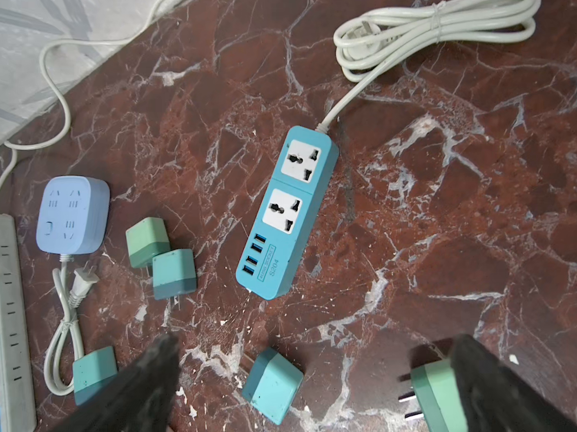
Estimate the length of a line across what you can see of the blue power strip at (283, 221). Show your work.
Real size ≈ 15.8 cm
Opposite edges: (257, 294), (317, 132)
Size in the image = √((317 − 257)² + (294 − 132)²) = 173 px
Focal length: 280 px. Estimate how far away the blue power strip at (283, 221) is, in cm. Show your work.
Depth = focal length × real size ÷ size in the image = 280 × 15.8 ÷ 173 = 25.6 cm
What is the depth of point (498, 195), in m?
0.24
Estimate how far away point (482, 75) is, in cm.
26.3
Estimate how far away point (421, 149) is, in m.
0.27
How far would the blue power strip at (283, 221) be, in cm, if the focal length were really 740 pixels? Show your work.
Depth = focal length × real size ÷ size in the image = 740 × 15.8 ÷ 173 = 67.6 cm
